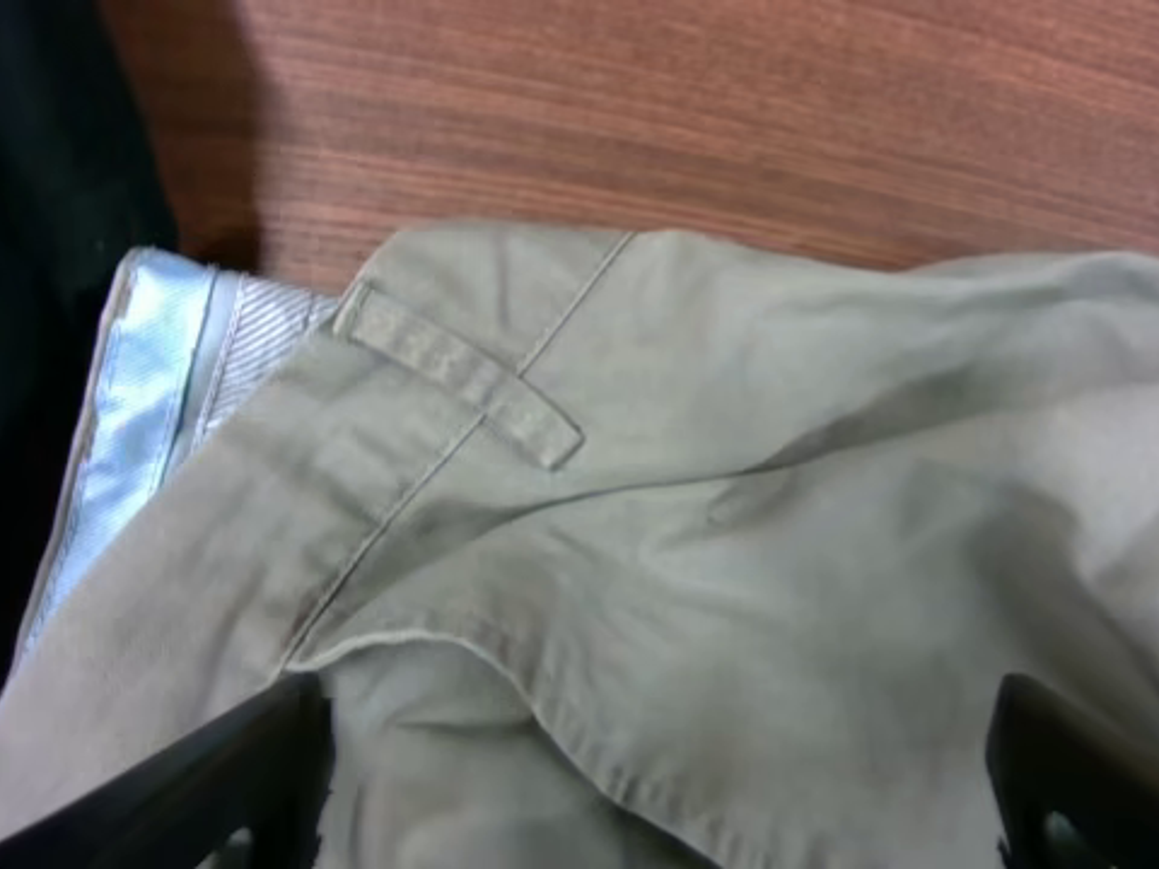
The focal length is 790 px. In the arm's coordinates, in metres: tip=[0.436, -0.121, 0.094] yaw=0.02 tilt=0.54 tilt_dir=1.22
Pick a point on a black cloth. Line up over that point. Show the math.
Black cloth: at (30, 201)
Spot straight below the gripper: (581, 597)
Error right in the picture ≈ -0.102 m
Error up in the picture ≈ 0.077 m
Picture right, in the arm's axes = (cos(yaw), sin(yaw)) = (cos(0.02), sin(0.02)) = (1.000, 0.020)
Picture up, in the arm's axes = (-sin(yaw), cos(yaw)) = (-0.020, 1.000)
Move = error right × picture right + error up × picture up = -0.102 × (1.000, 0.020) + 0.077 × (-0.020, 1.000) = (-0.104, 0.075) m
New position = tip + move = (0.436, -0.121) + (-0.104, 0.075) = (0.332, -0.046) m
Length of the move = √((-0.104)² + 0.075²) = 0.128 m
Lined up before the move (within 0.02 m)? 0.128 ≥ 0.02, so no
